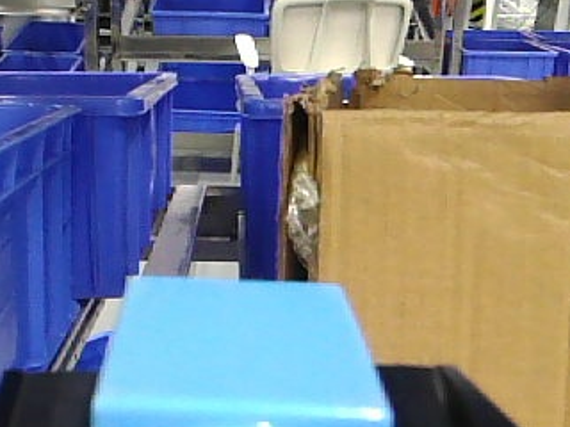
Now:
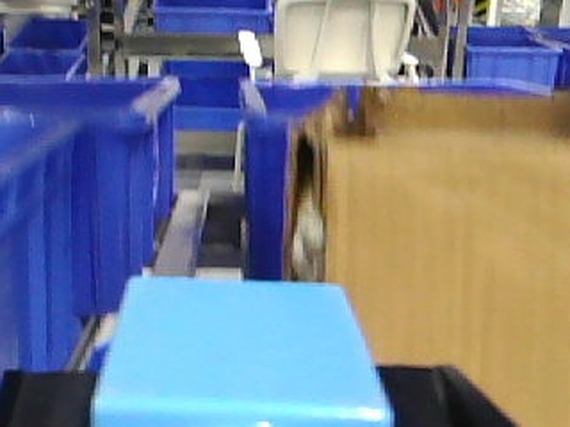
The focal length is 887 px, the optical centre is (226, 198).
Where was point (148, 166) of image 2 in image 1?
[146, 157]
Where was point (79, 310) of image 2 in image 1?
[77, 295]
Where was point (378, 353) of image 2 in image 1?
[370, 313]
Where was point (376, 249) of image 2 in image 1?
[369, 212]
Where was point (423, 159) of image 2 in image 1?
[414, 122]
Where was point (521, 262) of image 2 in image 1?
[509, 223]
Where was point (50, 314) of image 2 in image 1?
[48, 291]
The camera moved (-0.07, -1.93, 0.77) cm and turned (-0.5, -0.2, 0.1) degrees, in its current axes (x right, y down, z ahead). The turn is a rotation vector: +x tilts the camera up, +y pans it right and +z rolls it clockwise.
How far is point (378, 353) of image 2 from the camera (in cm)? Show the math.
Same point in image 1: (370, 313)
Lens distortion: small
Corrected for the turn = (370, 313) rotated by (0.5, 0.2, -0.1) degrees = (373, 305)
Shift in y = 305 - 353 = -48 px
Pixels from centre = 305 - 198 = 107 px
Depth = (focal length * move down - pixels from centre * move ahead) / shift = (887 * (-1.93) - 107 * 0.77) / (-48) = (-1711.91 - 82.39) / (-48) = -1794.3 / (-48) = 37.4 cm
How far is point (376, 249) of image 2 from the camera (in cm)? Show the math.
Same point in image 1: (369, 212)
Lens distortion: small
Corrected for the turn = (369, 212) rotated by (0.5, 0.2, -0.1) degrees = (372, 204)
Shift in y = 204 - 249 = -45 px
Pixels from centre = 204 - 198 = 6 px
Depth = (focal length * move down - pixels from centre * move ahead) / shift = (887 * (-1.93) - 6 * 0.77) / (-45) = (-1711.91 - 4.62) / (-45) = -1716.53 / (-45) = 38.1 cm
